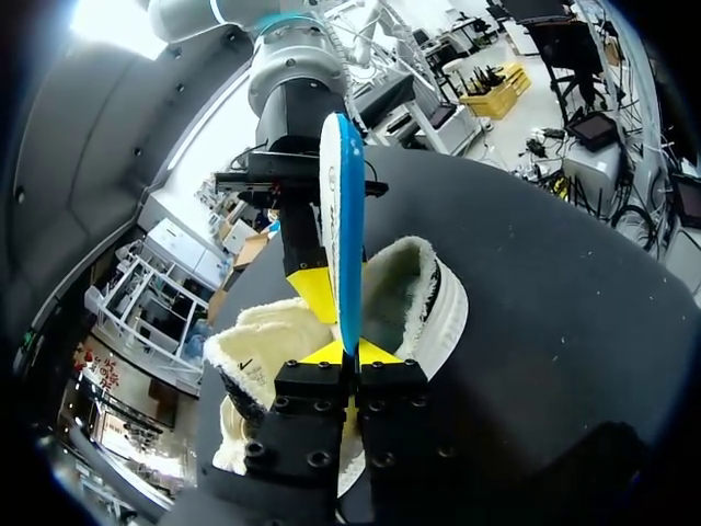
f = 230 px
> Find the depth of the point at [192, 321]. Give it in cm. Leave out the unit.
273.0
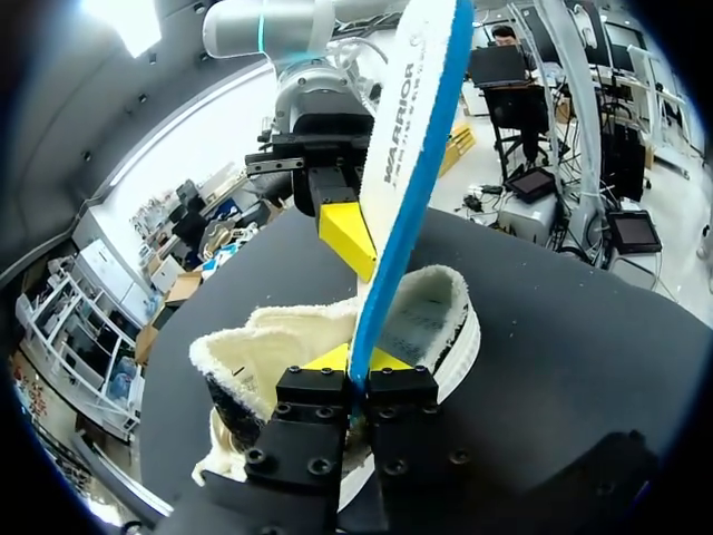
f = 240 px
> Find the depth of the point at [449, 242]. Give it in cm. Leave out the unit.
24.3
